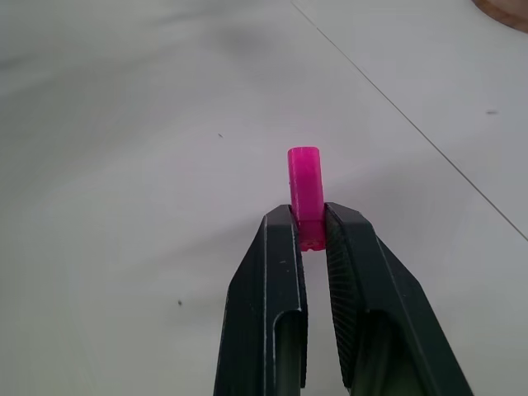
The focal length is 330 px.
For this image, determine the depth of the bright pink cap @ (303,158). Estimated at 9.9 cm.
Measure the bright pink cap @ (303,158) for me, longest side. 3.1 cm, roughly.
